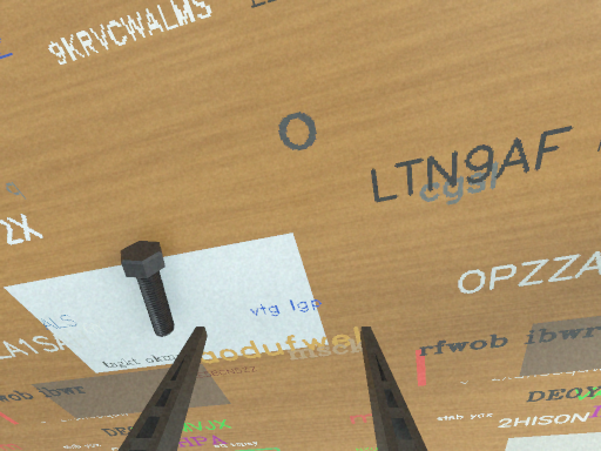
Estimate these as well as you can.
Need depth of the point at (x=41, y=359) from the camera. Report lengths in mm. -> 228 mm.
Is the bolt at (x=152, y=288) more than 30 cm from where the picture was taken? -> No.
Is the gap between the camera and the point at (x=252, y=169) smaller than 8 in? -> Yes.
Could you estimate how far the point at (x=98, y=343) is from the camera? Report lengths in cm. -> 21.4 cm.
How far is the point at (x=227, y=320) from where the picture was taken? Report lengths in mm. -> 195 mm.
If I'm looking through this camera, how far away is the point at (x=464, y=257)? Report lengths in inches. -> 6.3 in.
